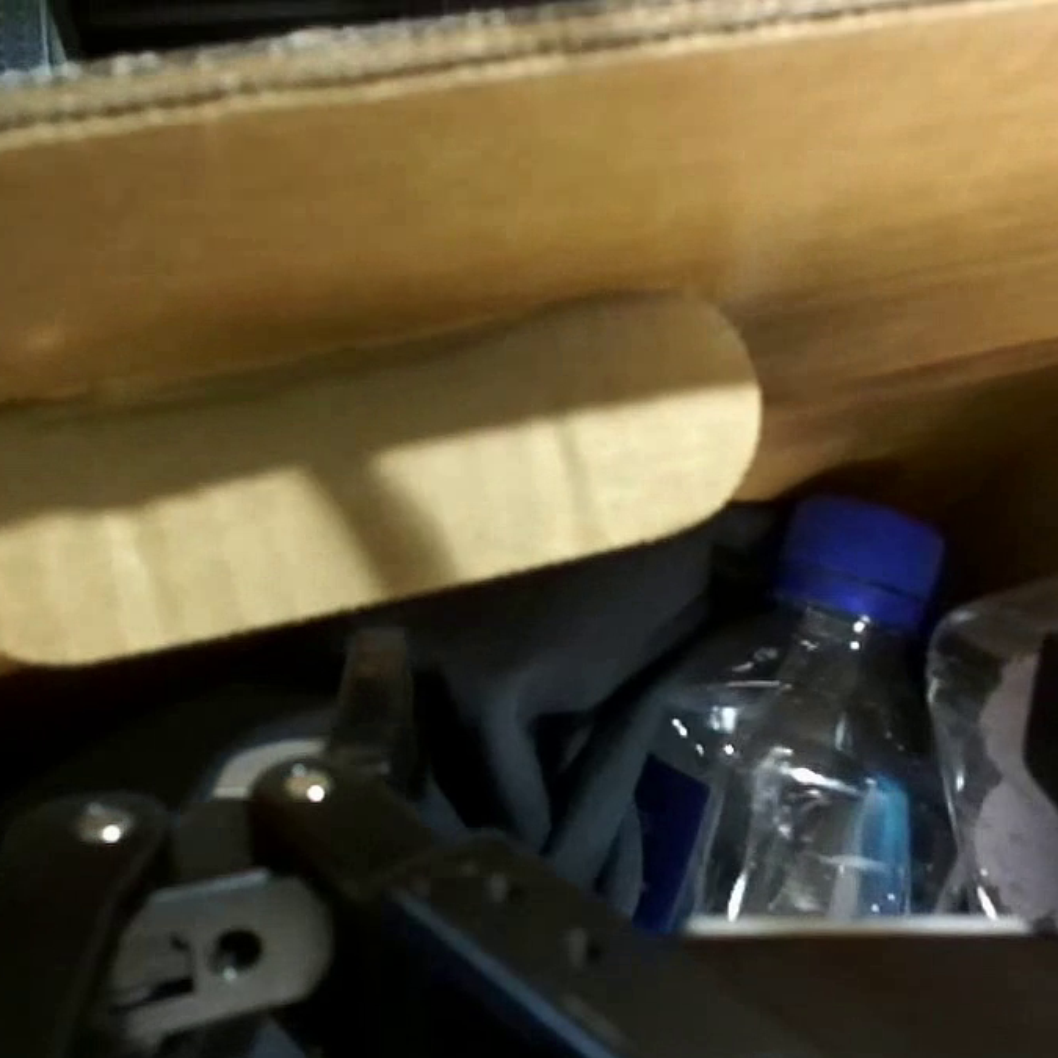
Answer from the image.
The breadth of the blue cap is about 1.1 in.
